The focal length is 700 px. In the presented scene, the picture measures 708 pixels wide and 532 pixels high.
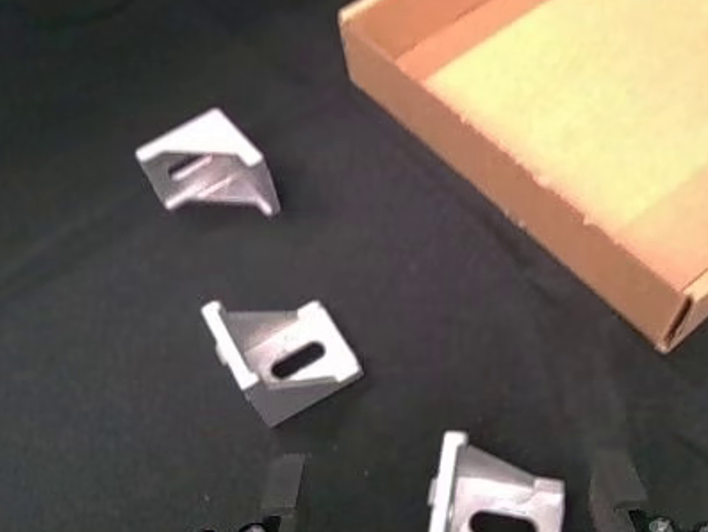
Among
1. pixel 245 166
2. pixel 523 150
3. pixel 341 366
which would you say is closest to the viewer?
pixel 341 366

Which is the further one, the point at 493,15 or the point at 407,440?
the point at 493,15

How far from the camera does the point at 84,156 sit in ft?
1.128

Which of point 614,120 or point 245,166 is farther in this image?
point 614,120

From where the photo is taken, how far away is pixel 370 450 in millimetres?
252

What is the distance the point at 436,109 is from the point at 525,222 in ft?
0.197

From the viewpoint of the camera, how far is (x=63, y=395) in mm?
279

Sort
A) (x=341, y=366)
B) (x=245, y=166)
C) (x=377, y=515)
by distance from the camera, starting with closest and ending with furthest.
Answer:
(x=377, y=515), (x=341, y=366), (x=245, y=166)

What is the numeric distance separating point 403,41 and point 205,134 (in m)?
0.118

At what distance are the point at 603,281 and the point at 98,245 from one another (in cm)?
21.3

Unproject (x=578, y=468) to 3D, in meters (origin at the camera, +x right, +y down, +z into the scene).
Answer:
(0.077, 0.070, 0.239)

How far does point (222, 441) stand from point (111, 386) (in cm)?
5.2

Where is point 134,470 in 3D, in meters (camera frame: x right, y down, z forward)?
(-0.079, 0.073, 0.260)

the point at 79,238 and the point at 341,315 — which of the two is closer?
the point at 341,315

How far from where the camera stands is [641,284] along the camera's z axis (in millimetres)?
242

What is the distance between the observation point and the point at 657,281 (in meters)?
0.231

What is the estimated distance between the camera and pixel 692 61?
0.331 metres

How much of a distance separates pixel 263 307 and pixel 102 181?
109mm

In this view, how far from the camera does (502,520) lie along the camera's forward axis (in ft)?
0.753

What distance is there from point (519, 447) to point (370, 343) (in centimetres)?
6.8

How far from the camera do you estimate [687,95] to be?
1.047 feet

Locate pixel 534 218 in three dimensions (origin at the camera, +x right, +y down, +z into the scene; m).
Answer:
(0.073, -0.019, 0.279)

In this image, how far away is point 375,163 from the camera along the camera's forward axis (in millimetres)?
320
